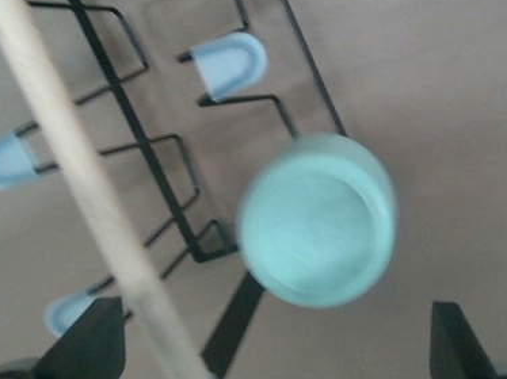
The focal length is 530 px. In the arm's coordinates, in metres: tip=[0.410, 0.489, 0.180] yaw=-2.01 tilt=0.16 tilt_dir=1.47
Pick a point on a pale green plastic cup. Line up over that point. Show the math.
Pale green plastic cup: at (316, 221)
Going straight down, the gripper lands at: (303, 257)
Gap right in the image: about 0.005 m
Gap up in the image: about 0.015 m
Image right, in the arm's axes = (cos(yaw), sin(yaw)) = (cos(-2.01), sin(-2.01)) = (-0.425, -0.905)
Image up, in the arm's axes = (-sin(yaw), cos(yaw)) = (0.905, -0.425)
Move = gap right * image right + gap up * image up = 0.005 * (-0.425, -0.905) + 0.015 * (0.905, -0.425) = (0.011, -0.011) m
New position = tip + move = (0.410, 0.489) + (0.011, -0.011) = (0.421, 0.478) m
Length of the move = sqrt(0.011^2 + (-0.011)^2) = 0.016 m
Lined up already (within 0.02 m)? 0.016 < 0.02, so yes
